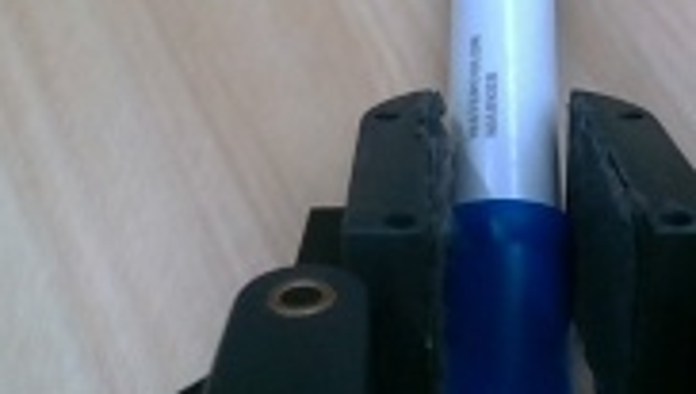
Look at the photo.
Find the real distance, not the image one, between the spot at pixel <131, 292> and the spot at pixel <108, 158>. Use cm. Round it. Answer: 2 cm.
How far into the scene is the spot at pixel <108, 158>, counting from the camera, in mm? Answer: 121 mm.
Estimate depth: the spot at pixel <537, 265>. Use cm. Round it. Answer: 8 cm.
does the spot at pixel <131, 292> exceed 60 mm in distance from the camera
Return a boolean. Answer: True
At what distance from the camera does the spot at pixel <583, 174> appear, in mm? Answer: 83 mm.
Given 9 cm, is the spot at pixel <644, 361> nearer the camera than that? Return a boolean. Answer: True
